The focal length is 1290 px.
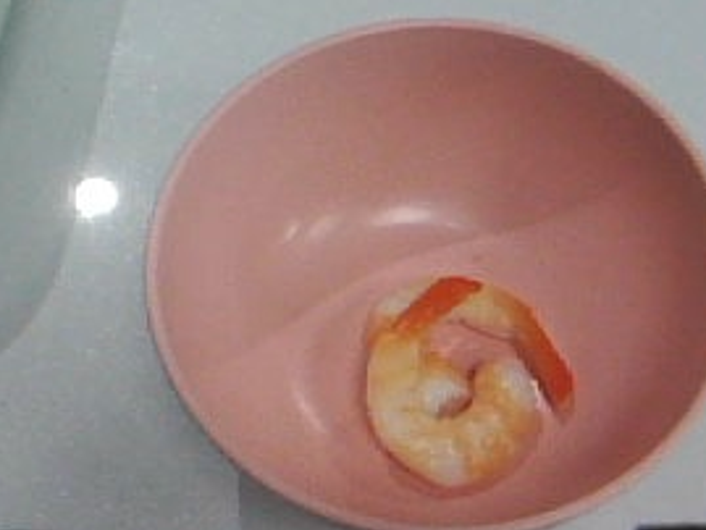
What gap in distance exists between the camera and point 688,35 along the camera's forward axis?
39.8 cm

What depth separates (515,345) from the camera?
1.085ft

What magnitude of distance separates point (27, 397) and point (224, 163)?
0.087 m

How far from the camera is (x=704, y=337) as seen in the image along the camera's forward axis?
29.0 cm

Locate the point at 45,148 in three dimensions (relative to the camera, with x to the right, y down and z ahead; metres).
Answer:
(-0.091, -0.035, 0.381)

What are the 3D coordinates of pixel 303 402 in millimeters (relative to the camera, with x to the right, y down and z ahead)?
(-13, 35, 327)

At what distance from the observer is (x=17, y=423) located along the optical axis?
34.1 centimetres

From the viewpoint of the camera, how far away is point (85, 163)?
37.9 centimetres

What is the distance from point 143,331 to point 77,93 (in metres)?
0.084

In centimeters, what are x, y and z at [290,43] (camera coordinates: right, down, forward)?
(-1.9, -6.8, 39.8)

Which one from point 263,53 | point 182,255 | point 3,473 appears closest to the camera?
point 182,255

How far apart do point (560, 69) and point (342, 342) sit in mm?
88

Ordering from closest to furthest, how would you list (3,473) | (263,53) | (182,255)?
(182,255) → (3,473) → (263,53)

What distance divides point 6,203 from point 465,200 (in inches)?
5.25

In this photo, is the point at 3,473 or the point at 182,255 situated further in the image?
the point at 3,473

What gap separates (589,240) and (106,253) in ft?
0.441

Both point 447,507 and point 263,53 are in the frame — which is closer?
point 447,507

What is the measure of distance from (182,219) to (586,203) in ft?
0.340

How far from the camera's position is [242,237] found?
326mm

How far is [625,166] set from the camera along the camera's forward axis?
12.68 inches

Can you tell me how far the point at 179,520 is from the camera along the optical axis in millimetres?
328

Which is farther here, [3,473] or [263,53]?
[263,53]

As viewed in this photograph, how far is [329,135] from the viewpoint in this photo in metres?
0.332
